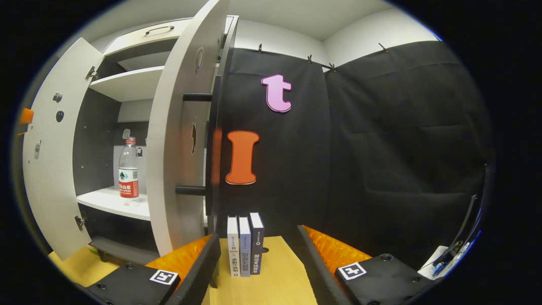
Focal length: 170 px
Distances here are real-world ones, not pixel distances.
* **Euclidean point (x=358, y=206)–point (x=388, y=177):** 24.5 centimetres
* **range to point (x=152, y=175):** 8.7 centimetres
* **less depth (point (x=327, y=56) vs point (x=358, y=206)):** point (x=358, y=206)
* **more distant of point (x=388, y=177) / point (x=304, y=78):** point (x=304, y=78)
